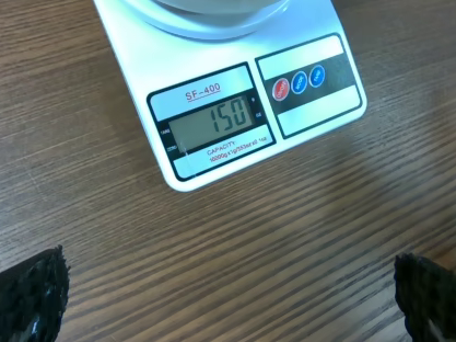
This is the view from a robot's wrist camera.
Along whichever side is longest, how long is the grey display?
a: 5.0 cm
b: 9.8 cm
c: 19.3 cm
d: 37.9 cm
a: 5.0 cm
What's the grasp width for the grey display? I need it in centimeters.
2.0 cm
